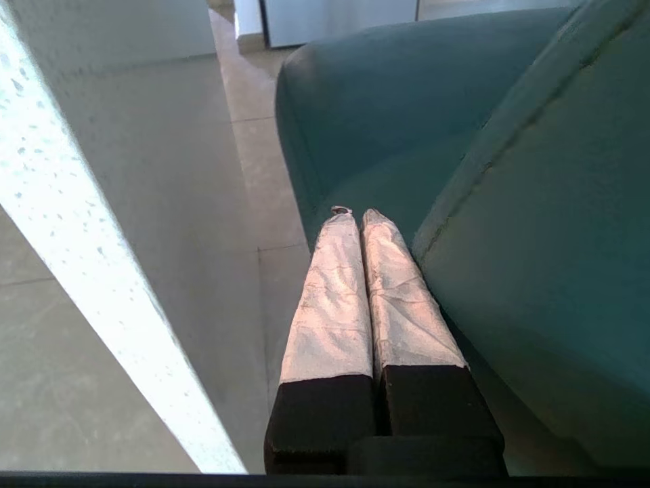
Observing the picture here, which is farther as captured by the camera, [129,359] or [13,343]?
[13,343]

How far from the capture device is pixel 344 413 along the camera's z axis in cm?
7.1

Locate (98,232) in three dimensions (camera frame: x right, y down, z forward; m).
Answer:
(-0.104, -0.005, 0.199)

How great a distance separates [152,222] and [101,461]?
0.70 metres

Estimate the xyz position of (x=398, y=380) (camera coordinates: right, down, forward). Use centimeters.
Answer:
(1.3, 2.4, 7.6)

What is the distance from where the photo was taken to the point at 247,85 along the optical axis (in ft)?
5.70

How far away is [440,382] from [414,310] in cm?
1.9

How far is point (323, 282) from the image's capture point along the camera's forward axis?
100 mm

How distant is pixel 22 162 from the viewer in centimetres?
16.6

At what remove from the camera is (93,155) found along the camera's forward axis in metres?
0.18

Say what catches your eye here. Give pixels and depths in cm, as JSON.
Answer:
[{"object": "panel", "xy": [54, 223], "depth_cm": 18.8}]

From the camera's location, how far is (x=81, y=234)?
0.20 m

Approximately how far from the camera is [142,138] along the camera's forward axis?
255mm

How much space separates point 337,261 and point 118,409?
2.860 ft

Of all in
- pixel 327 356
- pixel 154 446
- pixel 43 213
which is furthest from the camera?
pixel 154 446

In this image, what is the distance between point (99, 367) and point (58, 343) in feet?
0.41

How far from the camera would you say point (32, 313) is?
0.99 meters

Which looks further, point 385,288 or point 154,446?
point 154,446
